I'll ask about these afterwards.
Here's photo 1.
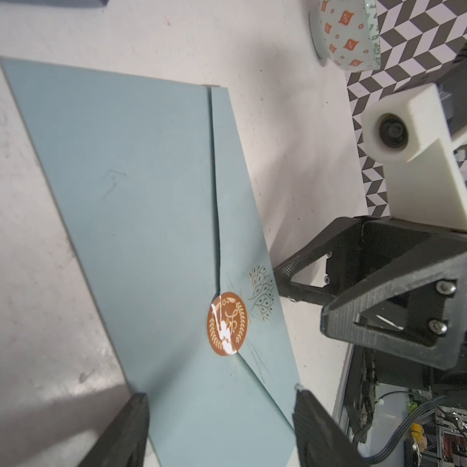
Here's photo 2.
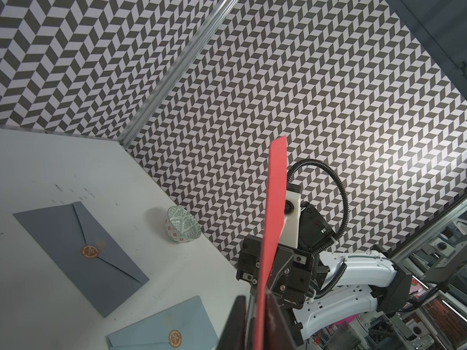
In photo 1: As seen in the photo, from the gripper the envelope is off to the left.
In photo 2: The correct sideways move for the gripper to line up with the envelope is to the left.
